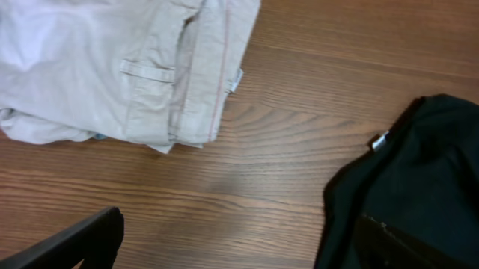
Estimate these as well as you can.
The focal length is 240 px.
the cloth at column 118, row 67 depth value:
24.5 centimetres
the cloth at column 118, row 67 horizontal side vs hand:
Left
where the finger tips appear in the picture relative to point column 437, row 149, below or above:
Below
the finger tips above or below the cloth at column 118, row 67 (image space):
Below
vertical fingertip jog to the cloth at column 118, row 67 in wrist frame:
2.6 centimetres up
